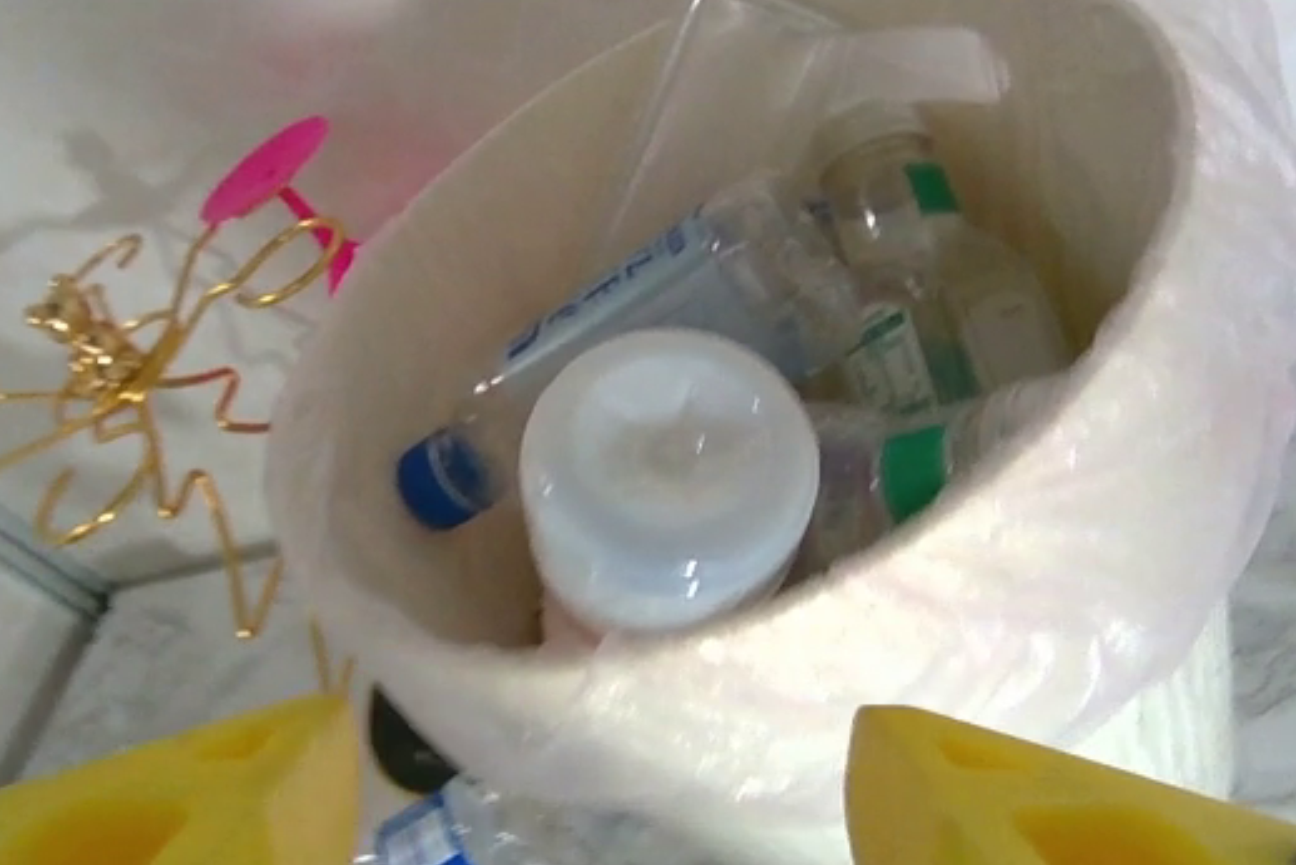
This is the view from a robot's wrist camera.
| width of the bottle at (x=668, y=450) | 5.4 centimeters. |
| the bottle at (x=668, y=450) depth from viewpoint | 18.1 centimeters. |
